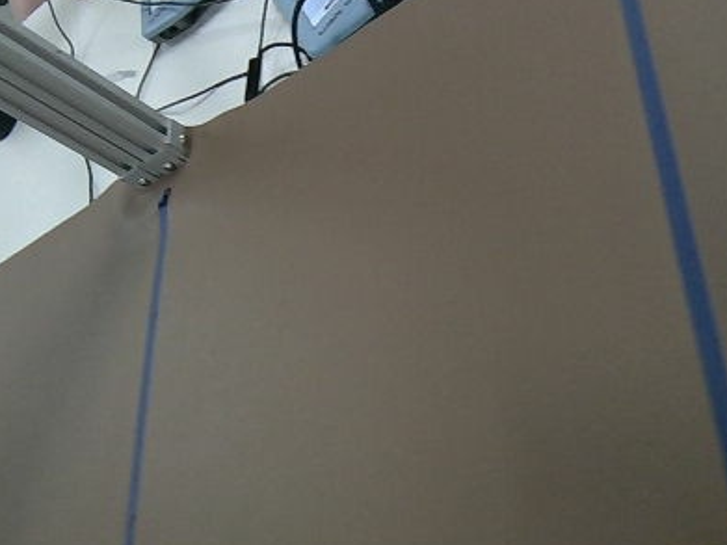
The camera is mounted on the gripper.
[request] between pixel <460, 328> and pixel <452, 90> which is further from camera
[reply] pixel <452, 90>
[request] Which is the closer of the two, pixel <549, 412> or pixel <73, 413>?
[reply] pixel <549, 412>
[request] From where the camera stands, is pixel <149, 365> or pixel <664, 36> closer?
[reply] pixel <664, 36>
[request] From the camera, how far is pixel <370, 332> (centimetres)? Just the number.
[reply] 49.3
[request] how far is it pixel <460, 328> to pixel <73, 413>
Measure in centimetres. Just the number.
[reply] 36.8
